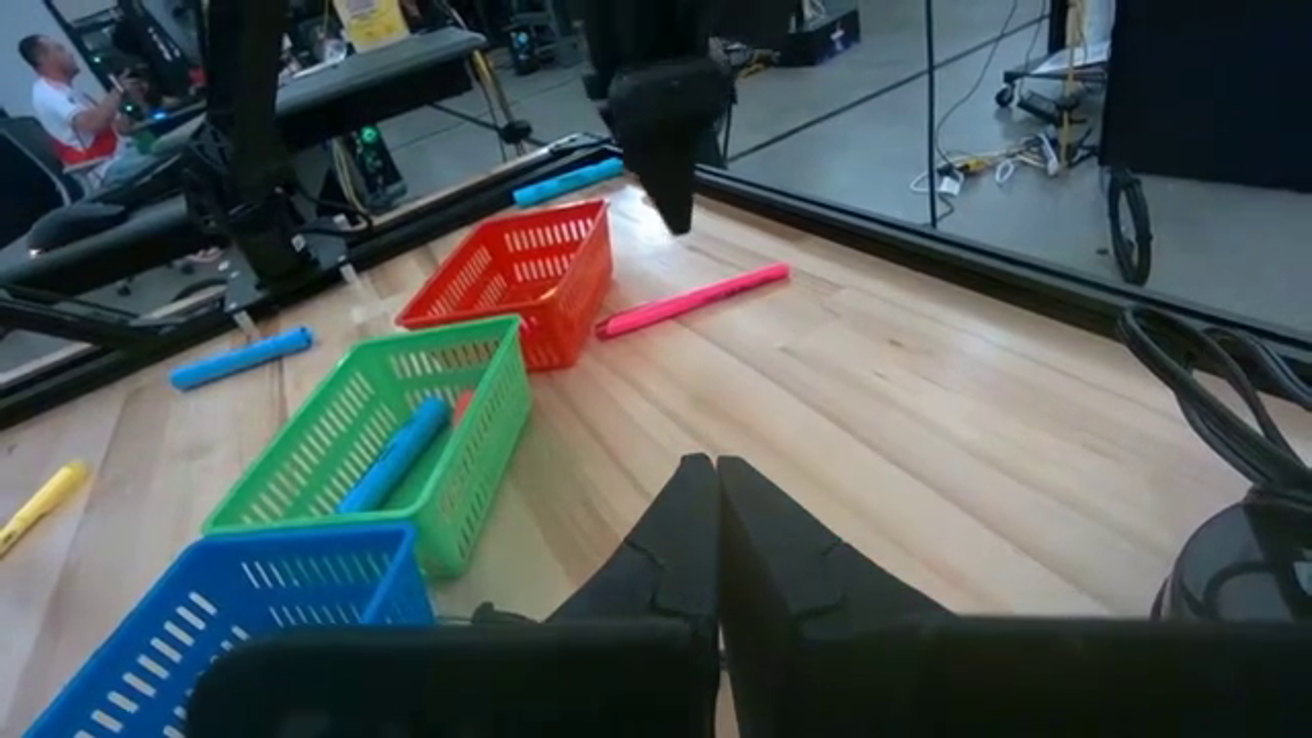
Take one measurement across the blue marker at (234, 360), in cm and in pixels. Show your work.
True span: about 12.5 cm
Edge pixels: (171, 383), (312, 334)
Span in the image = sqrt((312 - 171)^2 + (383 - 334)^2) = 149 px
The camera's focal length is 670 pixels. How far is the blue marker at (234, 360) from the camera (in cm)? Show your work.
Depth = focal length * true span / span in the image = 670 * 12.5 / 149 = 56.2 cm
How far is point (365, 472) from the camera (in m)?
0.36
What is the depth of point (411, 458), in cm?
37.6
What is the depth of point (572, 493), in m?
0.33
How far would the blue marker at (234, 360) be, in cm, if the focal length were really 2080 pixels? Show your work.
Depth = focal length * true span / span in the image = 2080 * 12.5 / 149 = 174.5 cm
